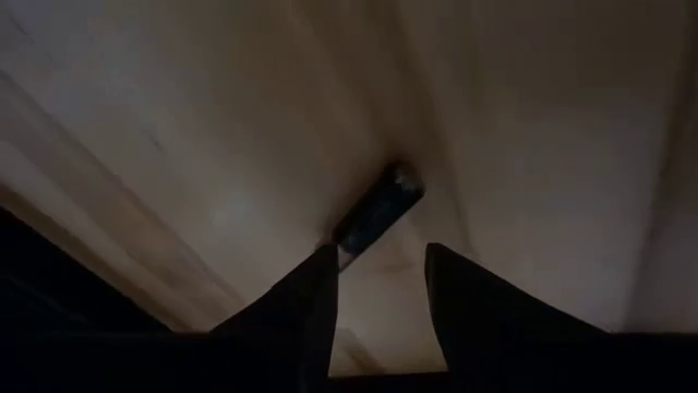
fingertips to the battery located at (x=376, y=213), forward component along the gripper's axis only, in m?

approximately 0.005 m

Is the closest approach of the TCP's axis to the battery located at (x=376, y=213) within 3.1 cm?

yep

